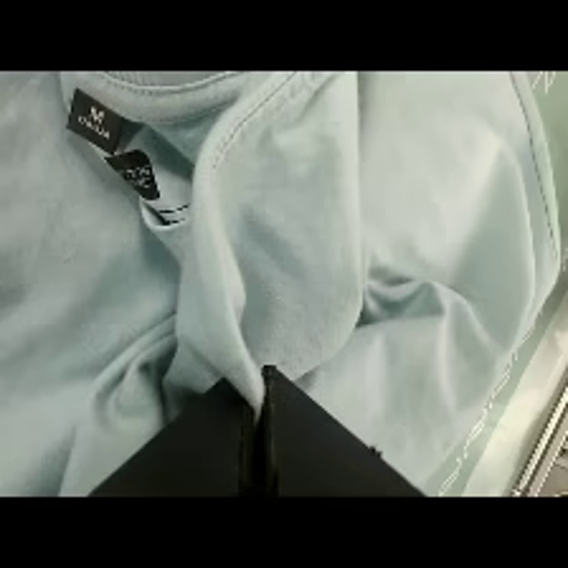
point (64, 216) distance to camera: 18.8 cm
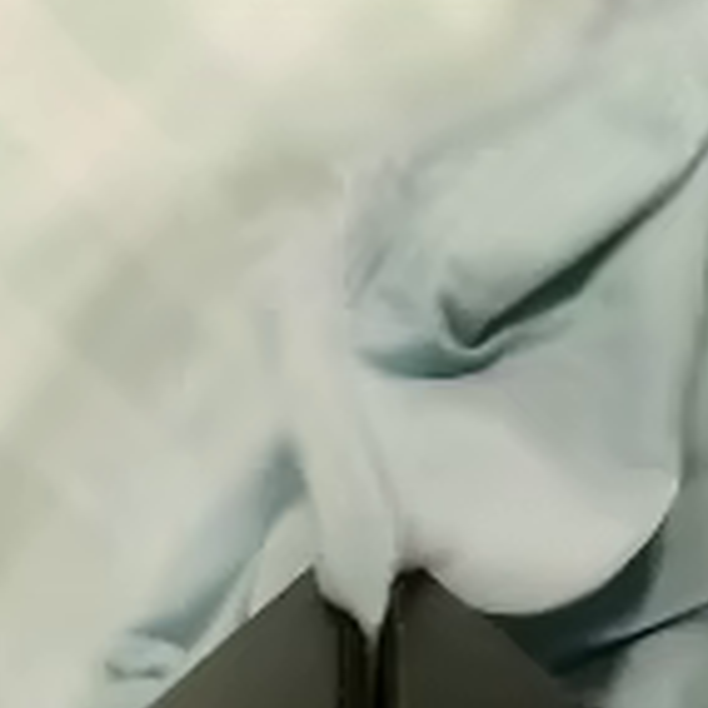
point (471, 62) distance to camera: 46.7 cm
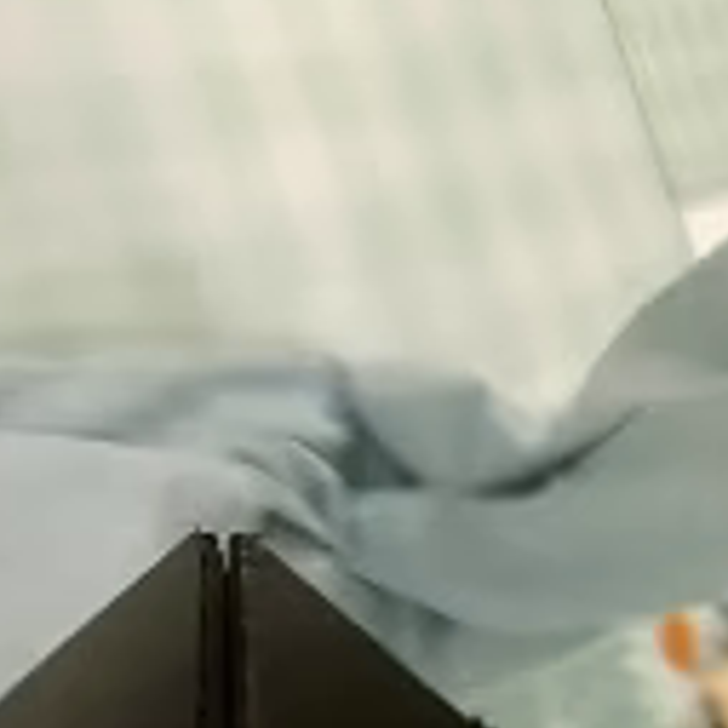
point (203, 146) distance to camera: 63.8 cm
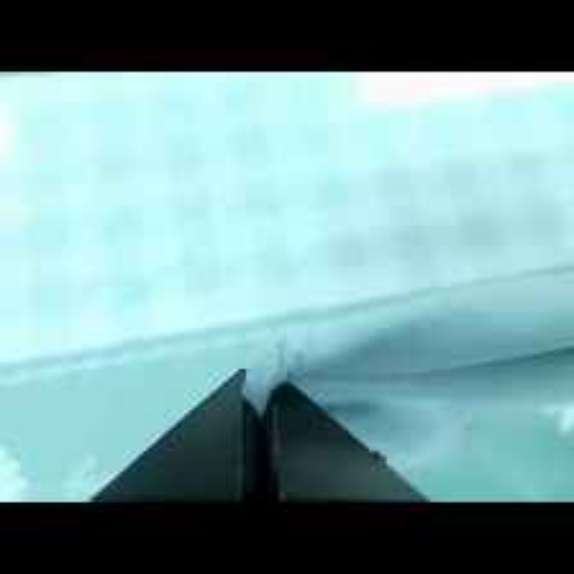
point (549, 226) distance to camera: 68.7 cm
